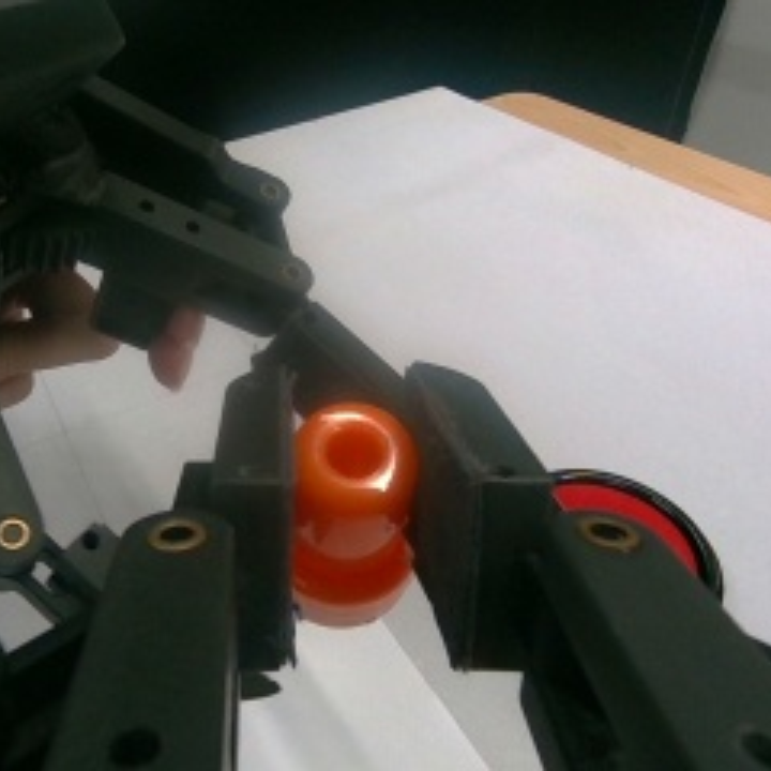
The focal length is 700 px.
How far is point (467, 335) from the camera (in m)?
0.328
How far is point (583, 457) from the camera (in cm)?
26.5
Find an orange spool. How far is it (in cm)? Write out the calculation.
Location: (351, 441)
Endpoints: (352, 625), (358, 403)
Apparent size = √((358 − 352)² + (625 − 403)²) = 222 px
Real size ≈ 3.2 cm
Depth = focal length × real size ÷ apparent size = 700 × 3.2 ÷ 222 = 10.1 cm
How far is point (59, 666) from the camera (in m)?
0.065
